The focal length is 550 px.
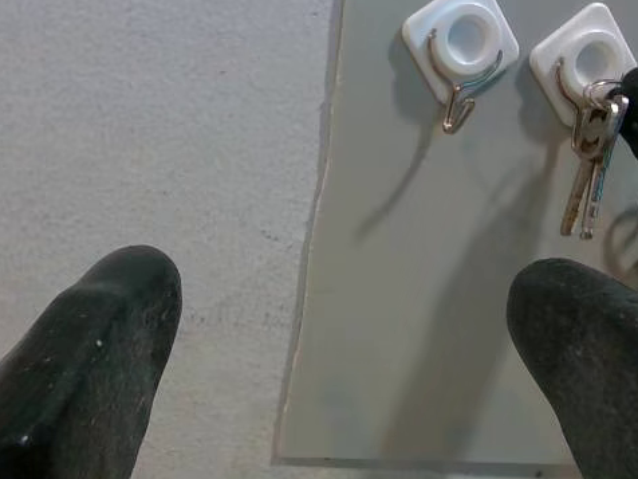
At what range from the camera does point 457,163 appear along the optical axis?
25.1cm

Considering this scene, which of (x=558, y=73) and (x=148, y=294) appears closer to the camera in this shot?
(x=148, y=294)

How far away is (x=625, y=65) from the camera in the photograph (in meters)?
0.246

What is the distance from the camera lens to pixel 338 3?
22.9cm

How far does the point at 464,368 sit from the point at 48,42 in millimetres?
241

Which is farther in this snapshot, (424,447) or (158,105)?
(424,447)

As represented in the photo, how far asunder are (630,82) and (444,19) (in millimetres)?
78

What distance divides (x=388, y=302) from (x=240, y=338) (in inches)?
2.83

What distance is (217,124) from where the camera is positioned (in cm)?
23.3

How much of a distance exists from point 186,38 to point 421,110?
105 millimetres

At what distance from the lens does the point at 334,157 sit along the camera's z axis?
0.243m

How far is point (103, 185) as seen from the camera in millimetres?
231

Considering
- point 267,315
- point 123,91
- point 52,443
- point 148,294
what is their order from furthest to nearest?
point 267,315
point 123,91
point 148,294
point 52,443

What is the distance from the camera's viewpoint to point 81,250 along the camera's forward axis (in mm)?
235

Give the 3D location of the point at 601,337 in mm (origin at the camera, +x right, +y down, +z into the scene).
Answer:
(39, 14, 77)

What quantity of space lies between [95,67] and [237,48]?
5.9cm

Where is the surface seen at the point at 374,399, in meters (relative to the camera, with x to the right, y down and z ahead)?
(0.028, 0.080, 0.275)

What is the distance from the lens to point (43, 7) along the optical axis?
0.212m

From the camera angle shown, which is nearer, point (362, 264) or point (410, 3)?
point (410, 3)

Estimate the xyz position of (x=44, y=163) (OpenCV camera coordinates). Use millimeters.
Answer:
(-114, -32, 225)

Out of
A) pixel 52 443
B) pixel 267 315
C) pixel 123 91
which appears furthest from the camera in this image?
pixel 267 315

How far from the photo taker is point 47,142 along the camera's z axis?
22.4 centimetres

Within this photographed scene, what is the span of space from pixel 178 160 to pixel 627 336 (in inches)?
7.71
